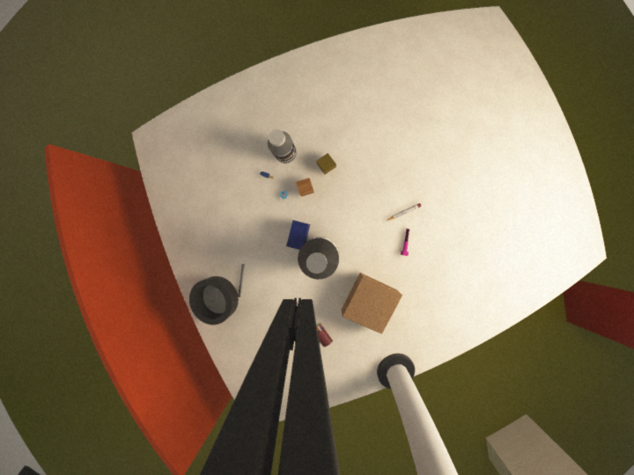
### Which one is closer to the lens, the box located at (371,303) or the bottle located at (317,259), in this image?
It looks like the bottle is nearer.

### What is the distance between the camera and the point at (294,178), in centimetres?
The camera is 63.3 centimetres from the point at (294,178).

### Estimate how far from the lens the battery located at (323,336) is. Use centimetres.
61.3 centimetres or so.

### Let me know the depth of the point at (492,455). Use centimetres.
Close to 133.0 centimetres.

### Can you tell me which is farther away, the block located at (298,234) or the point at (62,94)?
The point at (62,94) sits farther back.

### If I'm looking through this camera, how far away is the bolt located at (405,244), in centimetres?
Roughly 61.3 centimetres from the viewpoint.

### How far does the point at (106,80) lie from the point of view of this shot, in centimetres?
148.9 centimetres.

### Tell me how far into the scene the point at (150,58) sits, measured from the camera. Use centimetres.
147.0 centimetres, roughly.

